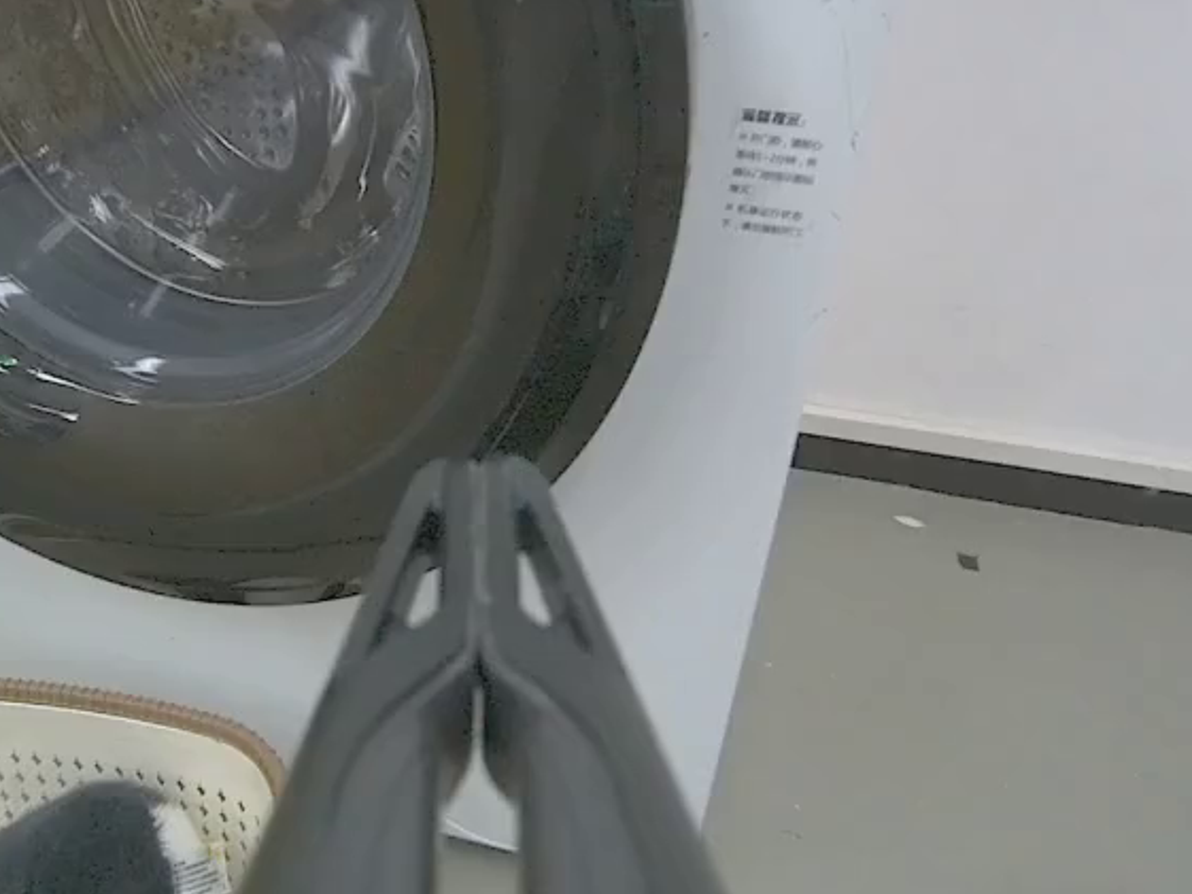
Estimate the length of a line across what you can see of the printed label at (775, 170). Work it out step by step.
Actual size: about 4.6 cm
Endpoints: (768, 235), (782, 111)
Size in the image = sqrt((782 - 768)^2 + (235 - 111)^2) = 125 px
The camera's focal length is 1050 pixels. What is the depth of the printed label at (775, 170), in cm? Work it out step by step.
Distance = focal length * actual size / size in the image = 1050 * 4.6 / 125 = 38.6 cm
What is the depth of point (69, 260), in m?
0.554
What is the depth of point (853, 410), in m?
1.016
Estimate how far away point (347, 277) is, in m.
0.495
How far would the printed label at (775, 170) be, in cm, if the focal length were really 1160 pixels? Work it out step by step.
Distance = focal length * actual size / size in the image = 1160 * 4.6 / 125 = 42.7 cm
